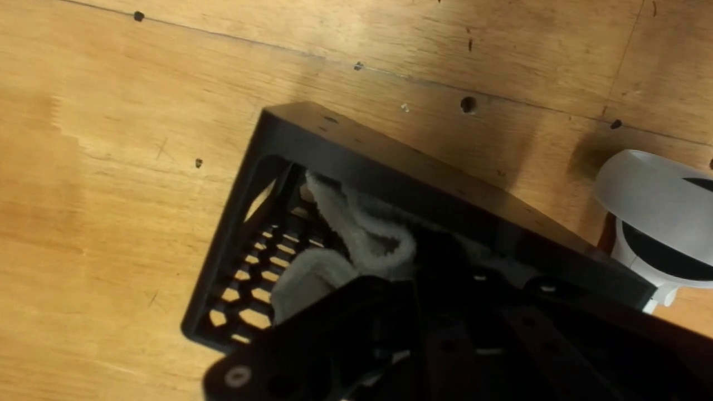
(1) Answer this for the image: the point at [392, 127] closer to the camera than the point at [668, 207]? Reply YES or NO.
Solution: NO
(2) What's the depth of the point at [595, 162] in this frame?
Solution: approximately 25.3 cm
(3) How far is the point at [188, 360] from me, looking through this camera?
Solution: approximately 28.9 cm
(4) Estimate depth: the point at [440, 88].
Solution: approximately 24.2 cm
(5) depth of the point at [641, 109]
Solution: approximately 24.5 cm
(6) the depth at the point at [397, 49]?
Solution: approximately 23.7 cm
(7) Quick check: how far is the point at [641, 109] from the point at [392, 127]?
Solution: approximately 14.9 cm
